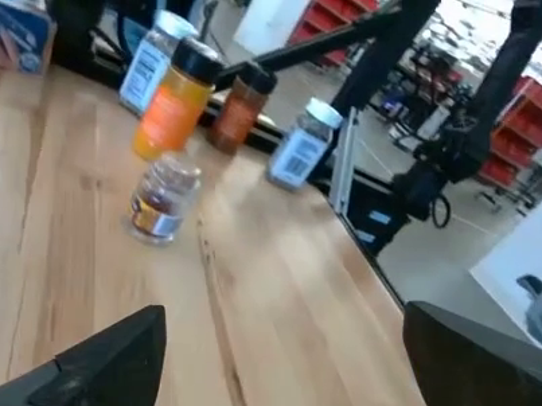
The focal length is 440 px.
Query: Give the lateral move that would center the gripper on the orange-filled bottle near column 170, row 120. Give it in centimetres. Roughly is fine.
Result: Left 7 cm
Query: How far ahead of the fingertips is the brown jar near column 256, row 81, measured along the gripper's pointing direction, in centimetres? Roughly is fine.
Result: 43 cm
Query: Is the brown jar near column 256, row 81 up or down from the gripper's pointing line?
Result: Up
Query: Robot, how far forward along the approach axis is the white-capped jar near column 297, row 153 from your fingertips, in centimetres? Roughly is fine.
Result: 42 cm
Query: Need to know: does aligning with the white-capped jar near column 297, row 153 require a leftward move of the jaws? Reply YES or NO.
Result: NO
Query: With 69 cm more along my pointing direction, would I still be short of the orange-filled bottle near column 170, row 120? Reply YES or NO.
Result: NO
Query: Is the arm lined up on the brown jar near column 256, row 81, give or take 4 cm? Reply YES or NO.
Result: NO
